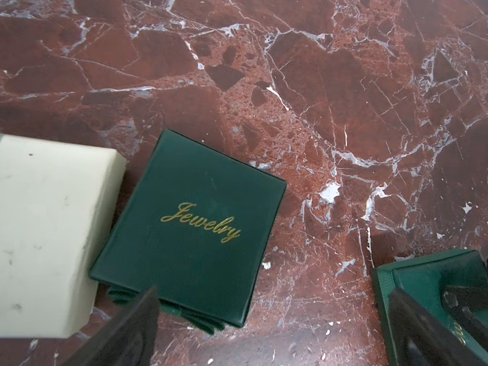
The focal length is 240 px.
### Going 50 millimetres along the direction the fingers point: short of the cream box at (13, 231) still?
No

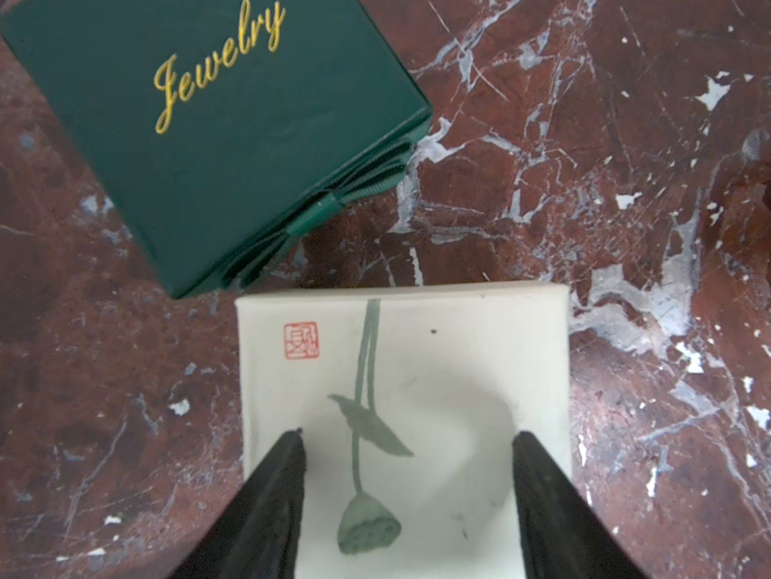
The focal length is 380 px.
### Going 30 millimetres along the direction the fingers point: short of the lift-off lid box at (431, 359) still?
No

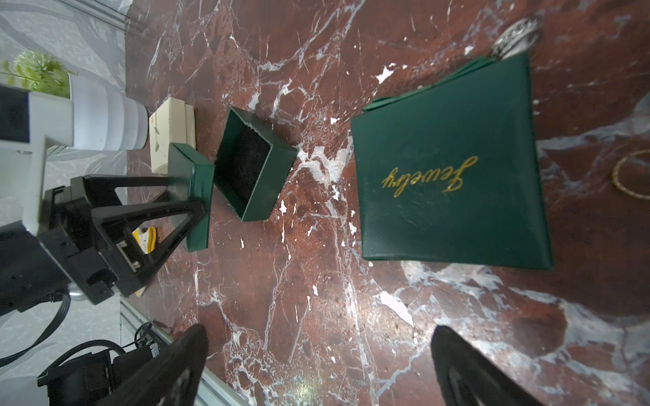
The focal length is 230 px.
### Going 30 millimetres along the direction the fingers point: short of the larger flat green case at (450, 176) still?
Yes

